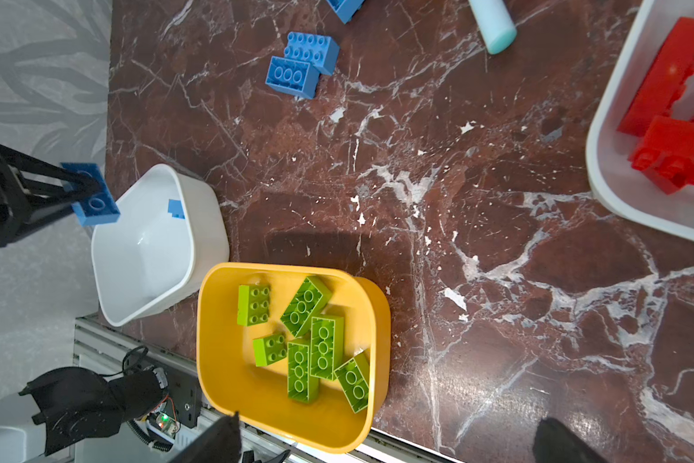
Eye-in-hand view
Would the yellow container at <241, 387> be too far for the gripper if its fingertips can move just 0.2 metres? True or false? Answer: true
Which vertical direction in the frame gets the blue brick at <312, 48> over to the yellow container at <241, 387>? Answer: down
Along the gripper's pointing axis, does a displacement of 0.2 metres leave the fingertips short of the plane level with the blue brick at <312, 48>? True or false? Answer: true
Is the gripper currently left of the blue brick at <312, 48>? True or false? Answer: false
